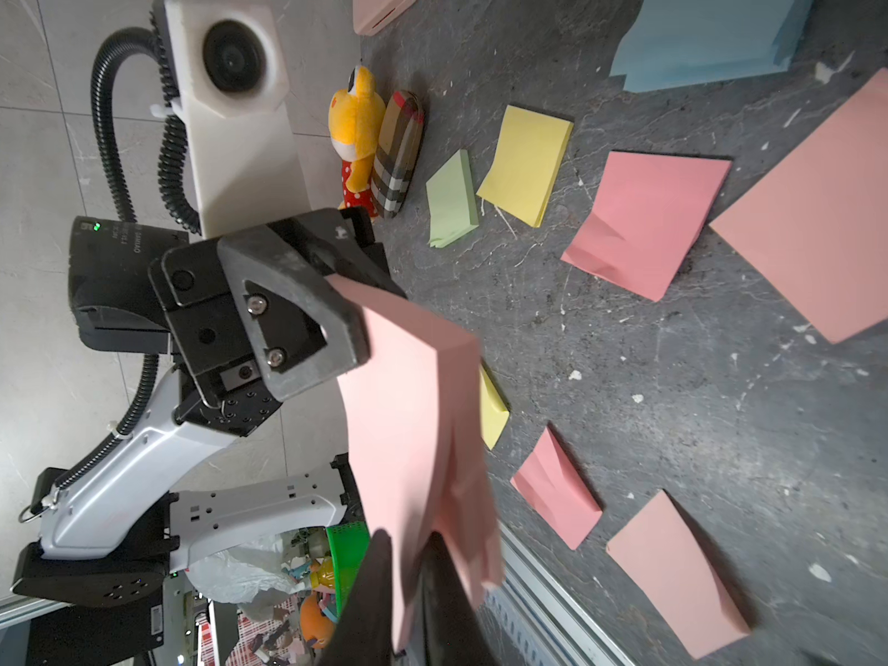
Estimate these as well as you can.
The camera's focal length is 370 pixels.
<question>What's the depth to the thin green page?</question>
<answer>423 mm</answer>
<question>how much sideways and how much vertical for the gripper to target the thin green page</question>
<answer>Right: 41 mm, up: 33 mm</answer>
